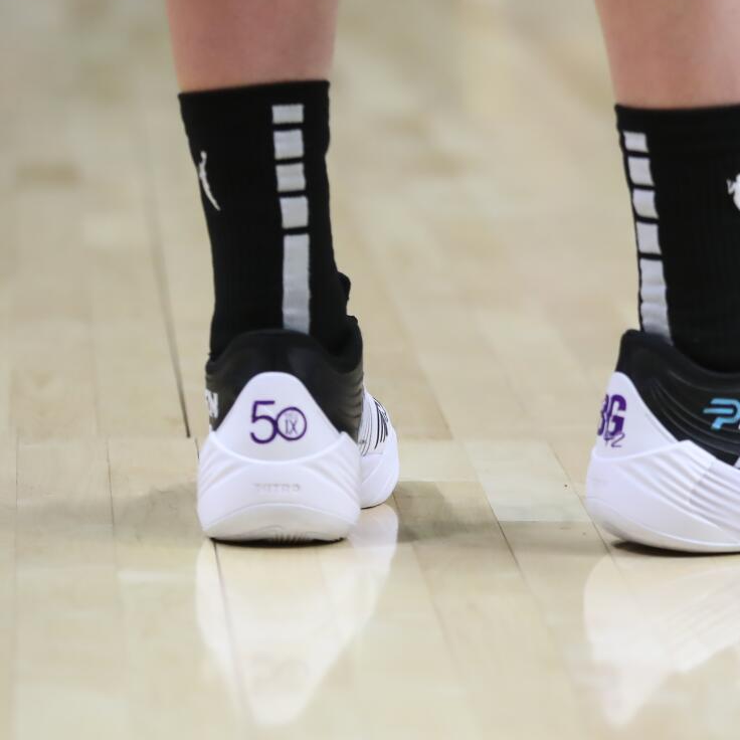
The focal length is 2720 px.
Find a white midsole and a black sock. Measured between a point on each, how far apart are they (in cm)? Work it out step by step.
White midsole: pixel (286, 469), depth ~ 177.3 cm
Black sock: pixel (266, 211), depth ~ 179.5 cm
Offset in the image plane ~ 17.0 cm
Depth offset = 179.5 - 177.3 = 2.2 cm
Distance = sqrt(offset in the image plane**2 + depth offset**2) = sqrt(17.0**2 + 2.2**2) = 17.1 cm
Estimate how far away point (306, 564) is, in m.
1.79
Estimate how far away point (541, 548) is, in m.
1.84
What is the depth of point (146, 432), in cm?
208.9
